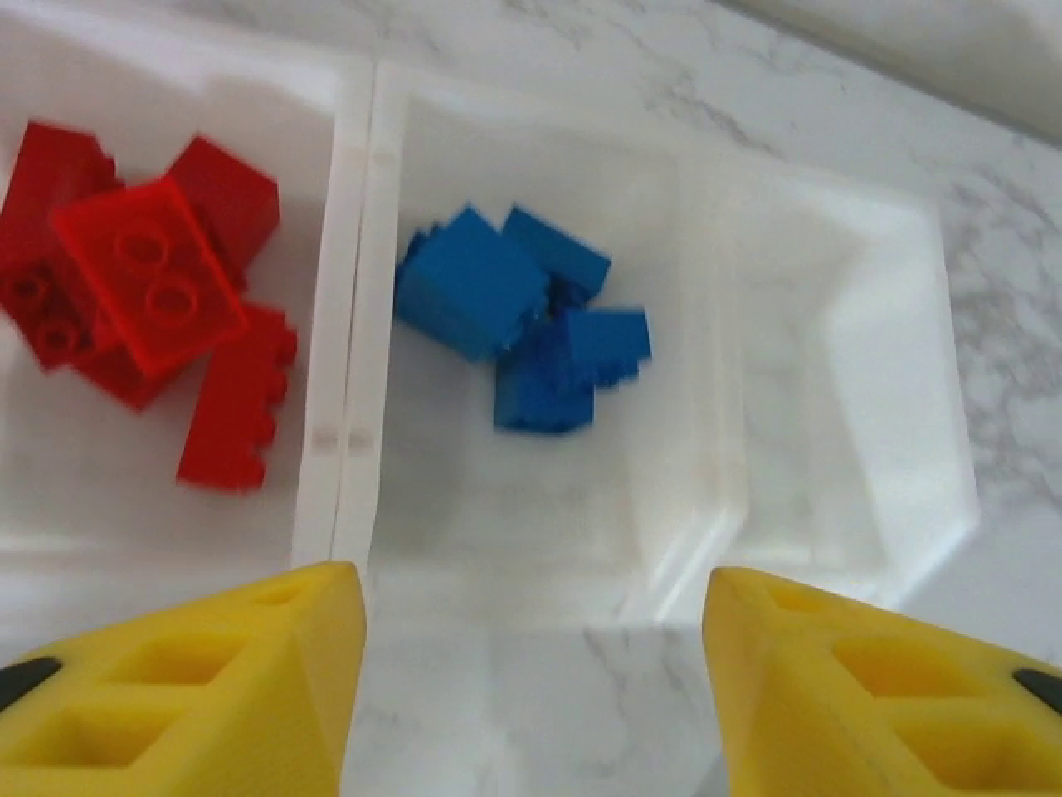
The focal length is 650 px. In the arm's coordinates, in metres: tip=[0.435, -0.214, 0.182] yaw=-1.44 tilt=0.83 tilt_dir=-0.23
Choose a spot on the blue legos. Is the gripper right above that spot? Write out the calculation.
Blue legos: pixel (515, 316)
Where the gripper would land: (398, 576)
Gap right in the image ≈ 0.030 m
Gap up in the image ≈ 0.086 m
Image right, in the arm's axes = (cos(yaw), sin(yaw)) = (cos(-1.44), sin(-1.44)) = (0.130, -0.991)
Image up, in the arm's axes = (-sin(yaw), cos(yaw)) = (0.991, 0.130)
Move = gap right * image right + gap up * image up = 0.030 * (0.130, -0.991) + 0.086 * (0.991, 0.130) = (0.089, -0.019) m
New position = tip + move = (0.435, -0.214) + (0.089, -0.019) = (0.524, -0.233) m
Length of the move = sqrt(0.089^2 + (-0.019)^2) = 0.091 m
Lined up (within 0.02 m)? 0.091 >= 0.02, so no
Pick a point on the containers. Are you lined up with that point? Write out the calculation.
Containers: pixel (347, 299)
Where the gripper would land: (398, 576)
Gap right in the image ≈ -0.025 m
Gap up in the image ≈ 0.079 m
Image right, in the arm's axes = (cos(yaw), sin(yaw)) = (cos(-1.44), sin(-1.44)) = (0.130, -0.991)
Image up, in the arm's axes = (-sin(yaw), cos(yaw)) = (0.991, 0.130)
Move = gap right * image right + gap up * image up = -0.025 * (0.130, -0.991) + 0.079 * (0.991, 0.130) = (0.075, 0.035) m
New position = tip + move = (0.435, -0.214) + (0.075, 0.035) = (0.510, -0.179) m
Length of the move = sqrt(0.075^2 + 0.035^2) = 0.083 m
Lined up (within 0.02 m)? 0.083 >= 0.02, so no
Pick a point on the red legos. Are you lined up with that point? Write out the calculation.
Red legos: pixel (150, 299)
Where the gripper would land: (398, 576)
Gap right in the image ≈ -0.079 m
Gap up in the image ≈ 0.077 m
Image right, in the arm's axes = (cos(yaw), sin(yaw)) = (cos(-1.44), sin(-1.44)) = (0.130, -0.991)
Image up, in the arm's axes = (-sin(yaw), cos(yaw)) = (0.991, 0.130)
Move = gap right * image right + gap up * image up = -0.079 * (0.130, -0.991) + 0.077 * (0.991, 0.130) = (0.066, 0.088) m
New position = tip + move = (0.435, -0.214) + (0.066, 0.088) = (0.501, -0.126) m
Length of the move = sqrt(0.066^2 + 0.088^2) = 0.110 m
Lined up (within 0.02 m)? 0.110 >= 0.02, so no
